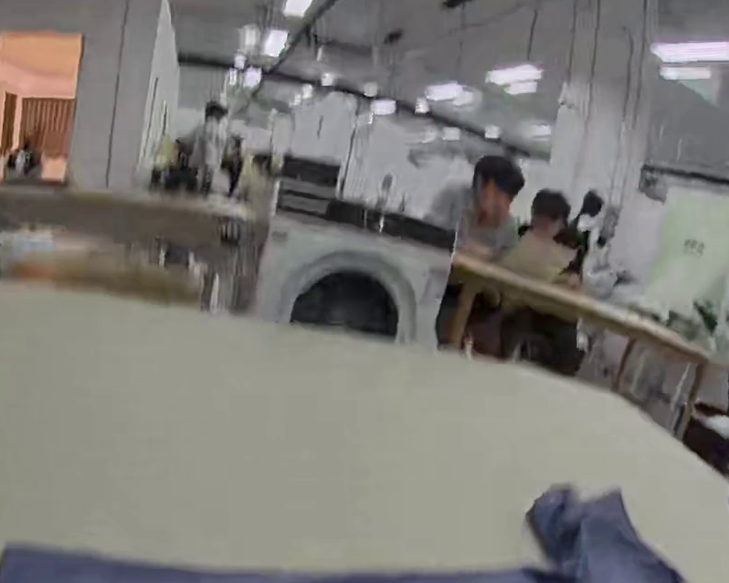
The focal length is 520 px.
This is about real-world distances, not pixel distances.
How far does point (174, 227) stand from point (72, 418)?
1.144 m

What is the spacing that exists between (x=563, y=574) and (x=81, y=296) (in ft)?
2.922

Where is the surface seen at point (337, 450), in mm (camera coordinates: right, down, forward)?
(-25, 167, 543)

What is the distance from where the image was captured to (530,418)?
0.898m

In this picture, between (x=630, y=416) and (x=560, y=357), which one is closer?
(x=630, y=416)

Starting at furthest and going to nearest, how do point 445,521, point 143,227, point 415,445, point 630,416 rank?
1. point 143,227
2. point 630,416
3. point 415,445
4. point 445,521

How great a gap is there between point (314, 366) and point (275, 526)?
44.3cm

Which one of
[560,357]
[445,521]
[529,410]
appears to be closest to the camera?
[445,521]

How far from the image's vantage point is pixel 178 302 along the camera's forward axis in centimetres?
154.4

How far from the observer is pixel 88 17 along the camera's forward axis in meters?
5.052

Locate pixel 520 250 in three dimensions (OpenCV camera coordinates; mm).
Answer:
(619, -177, 2067)

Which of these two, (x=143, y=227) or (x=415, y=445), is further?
(x=143, y=227)

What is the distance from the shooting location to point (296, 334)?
98.4 cm

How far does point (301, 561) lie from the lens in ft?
1.126

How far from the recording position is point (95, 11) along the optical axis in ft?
16.609

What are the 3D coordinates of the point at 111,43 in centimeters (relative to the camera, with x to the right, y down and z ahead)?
(-257.6, -303.7, 522.7)

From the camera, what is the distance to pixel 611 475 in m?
0.749

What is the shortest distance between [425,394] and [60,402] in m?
0.561

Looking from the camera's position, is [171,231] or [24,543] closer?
[24,543]

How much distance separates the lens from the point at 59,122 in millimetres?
5294

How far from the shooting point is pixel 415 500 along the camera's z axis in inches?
19.22

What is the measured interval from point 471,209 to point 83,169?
4.781 m

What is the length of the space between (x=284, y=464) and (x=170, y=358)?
279 mm
